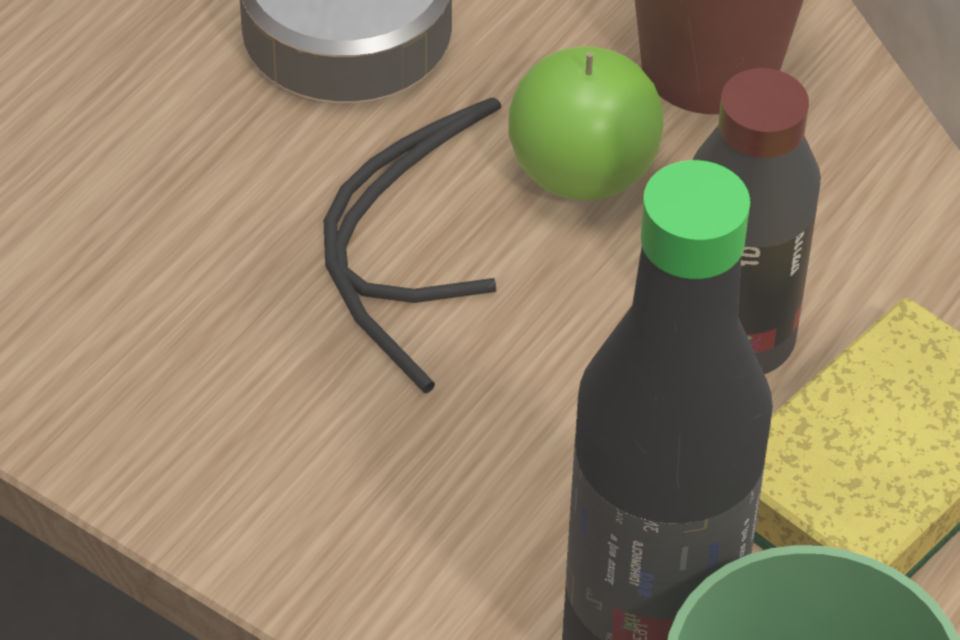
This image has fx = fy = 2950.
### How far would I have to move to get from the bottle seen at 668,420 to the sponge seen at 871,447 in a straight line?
Around 17.6 cm.

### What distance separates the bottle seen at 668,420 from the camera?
The bottle seen at 668,420 sits about 87.7 cm away.

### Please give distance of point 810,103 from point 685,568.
Approximately 30.9 cm.

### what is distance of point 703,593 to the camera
It's about 90.6 cm away.

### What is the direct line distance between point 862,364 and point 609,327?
That's roughly 10.1 cm.

